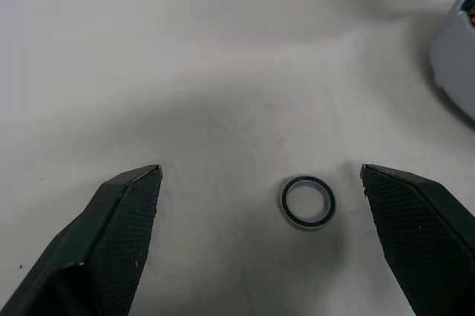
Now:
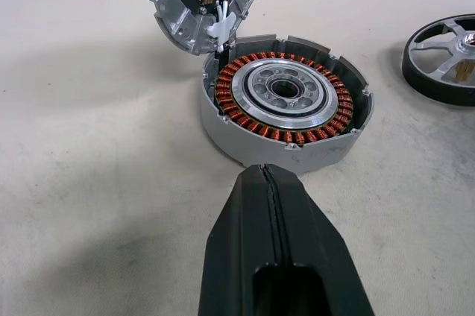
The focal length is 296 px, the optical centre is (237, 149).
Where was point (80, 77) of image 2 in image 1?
[271, 8]
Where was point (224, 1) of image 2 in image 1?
out of view
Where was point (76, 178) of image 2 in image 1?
[287, 124]
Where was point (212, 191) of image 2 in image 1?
[450, 165]
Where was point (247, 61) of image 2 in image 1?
out of view
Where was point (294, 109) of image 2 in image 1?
out of view
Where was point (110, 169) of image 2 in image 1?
[324, 119]
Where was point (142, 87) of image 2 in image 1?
[342, 27]
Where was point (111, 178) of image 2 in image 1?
[327, 130]
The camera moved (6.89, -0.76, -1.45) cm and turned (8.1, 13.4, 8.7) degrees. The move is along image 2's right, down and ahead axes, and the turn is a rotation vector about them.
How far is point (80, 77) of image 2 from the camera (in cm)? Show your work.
In image 1: (271, 8)
Lens distortion: small
With the camera's turn undone = (271, 8) rotated by (-8.1, -13.4, -8.7) degrees = (184, 57)
Disparity in x = 184 - 80 = 104 px
Pixels from centre = 184 - 237 = -53 px
Depth = (focal length * move right - pixels from centre * move ahead) / disparity = (296 * 6.89 - (-53) * (-1.45)) / 104 = (2039.44 - 76.85) / 104 = 1962.59 / 104 = 18.9 cm
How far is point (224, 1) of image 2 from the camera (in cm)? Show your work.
In image 1: out of view, so can't triangulate
Depth ~ 15.9 cm
